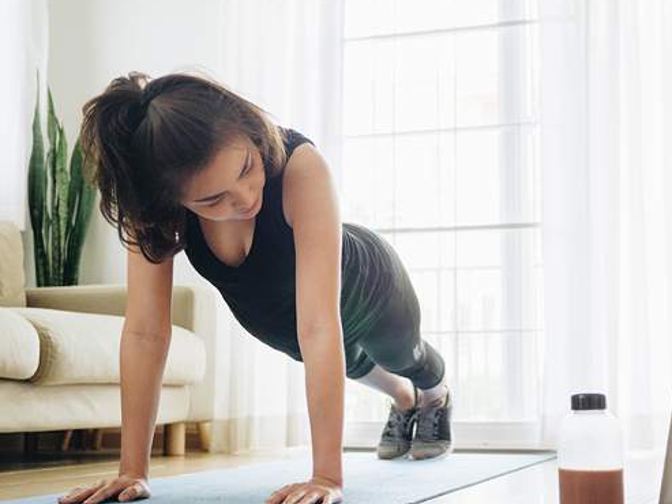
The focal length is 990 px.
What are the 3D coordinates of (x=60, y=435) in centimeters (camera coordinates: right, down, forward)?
(-108, 72, 395)

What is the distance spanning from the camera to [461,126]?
4022 mm

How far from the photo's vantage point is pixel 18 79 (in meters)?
4.12

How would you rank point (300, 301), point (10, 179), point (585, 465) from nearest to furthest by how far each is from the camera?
point (585, 465)
point (300, 301)
point (10, 179)

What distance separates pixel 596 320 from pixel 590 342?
3.4 inches

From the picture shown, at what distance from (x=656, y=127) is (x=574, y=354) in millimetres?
891

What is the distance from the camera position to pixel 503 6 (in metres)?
3.99

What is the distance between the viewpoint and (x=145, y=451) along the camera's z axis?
5.50 ft

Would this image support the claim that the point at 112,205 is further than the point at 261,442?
No

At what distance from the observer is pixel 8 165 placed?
3.98 m

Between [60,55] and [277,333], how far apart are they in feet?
9.50

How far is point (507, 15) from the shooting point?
3979 mm

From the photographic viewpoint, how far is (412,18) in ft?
13.7

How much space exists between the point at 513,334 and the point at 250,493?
87.2 inches

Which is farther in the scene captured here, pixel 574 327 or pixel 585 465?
pixel 574 327

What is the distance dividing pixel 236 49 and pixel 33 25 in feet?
2.85

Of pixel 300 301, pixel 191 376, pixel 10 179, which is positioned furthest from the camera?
pixel 10 179

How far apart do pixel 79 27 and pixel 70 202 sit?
0.91m

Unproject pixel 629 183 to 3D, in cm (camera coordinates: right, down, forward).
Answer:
(107, -25, 355)

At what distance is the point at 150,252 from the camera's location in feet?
5.38

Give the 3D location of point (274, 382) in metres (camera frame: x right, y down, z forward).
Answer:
(-0.24, 0.51, 3.91)

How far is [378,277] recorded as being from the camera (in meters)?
2.20

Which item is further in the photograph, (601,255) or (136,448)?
(601,255)
